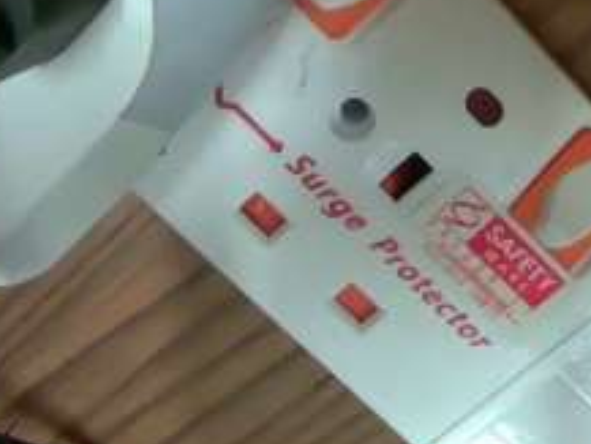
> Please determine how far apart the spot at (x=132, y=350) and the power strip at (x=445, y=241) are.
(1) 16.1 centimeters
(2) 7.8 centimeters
2
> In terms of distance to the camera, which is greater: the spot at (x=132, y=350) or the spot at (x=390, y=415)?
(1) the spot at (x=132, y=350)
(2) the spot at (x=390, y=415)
1
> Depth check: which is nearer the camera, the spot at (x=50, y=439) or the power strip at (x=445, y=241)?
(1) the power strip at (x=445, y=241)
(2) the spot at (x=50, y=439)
1
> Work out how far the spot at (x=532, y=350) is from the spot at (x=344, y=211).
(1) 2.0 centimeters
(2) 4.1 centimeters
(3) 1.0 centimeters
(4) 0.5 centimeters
2
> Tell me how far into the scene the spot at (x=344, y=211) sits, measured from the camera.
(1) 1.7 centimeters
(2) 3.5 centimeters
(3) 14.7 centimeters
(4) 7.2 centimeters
3
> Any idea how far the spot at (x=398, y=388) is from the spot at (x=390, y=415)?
0.6 centimeters.
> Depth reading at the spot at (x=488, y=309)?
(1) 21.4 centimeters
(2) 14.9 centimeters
2
